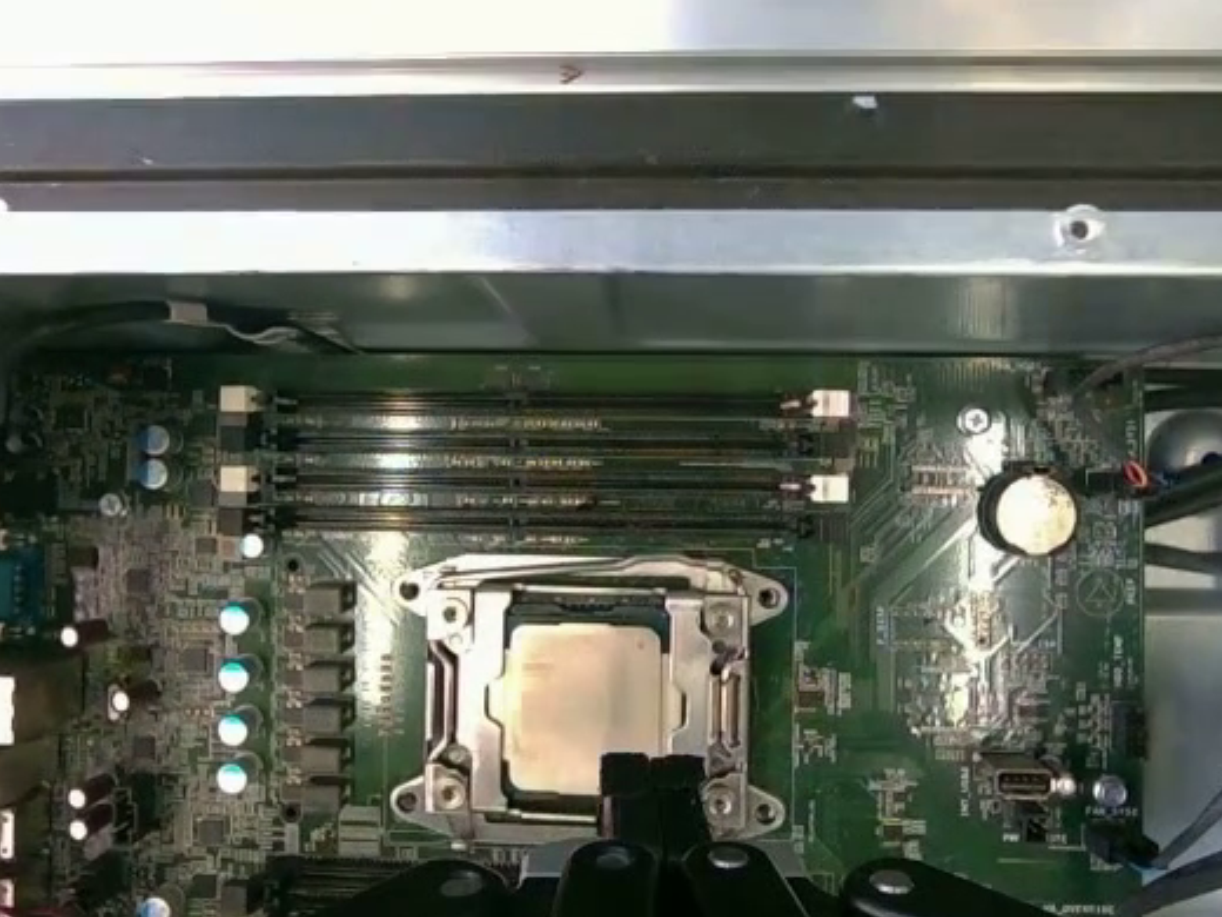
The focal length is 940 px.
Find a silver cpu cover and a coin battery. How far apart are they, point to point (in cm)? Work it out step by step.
Silver cpu cover: pixel (461, 699), depth ≈ 24.0 cm
Coin battery: pixel (1025, 511), depth ≈ 23.4 cm
Offset in the image plane ≈ 15.1 cm
Depth offset = 24.0 - 23.4 = 0.6 cm
Total distance = sqrt(offset in the image plane^2 + depth offset^2) = sqrt(15.1^2 + 0.6^2) = 15.1 cm
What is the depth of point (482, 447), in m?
0.24
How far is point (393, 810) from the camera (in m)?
0.25
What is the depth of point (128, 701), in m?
0.24
